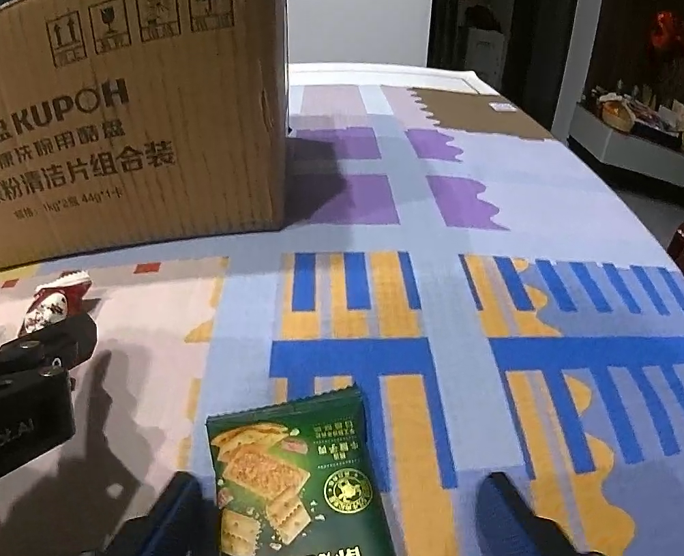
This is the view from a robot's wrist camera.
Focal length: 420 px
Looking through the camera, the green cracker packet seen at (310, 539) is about 4 in away.
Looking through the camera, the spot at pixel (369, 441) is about 5 in away.
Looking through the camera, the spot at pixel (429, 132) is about 14 in away.
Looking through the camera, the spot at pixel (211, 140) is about 7 in away.
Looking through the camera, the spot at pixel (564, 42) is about 83 in away.
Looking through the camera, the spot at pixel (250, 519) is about 4 in away.
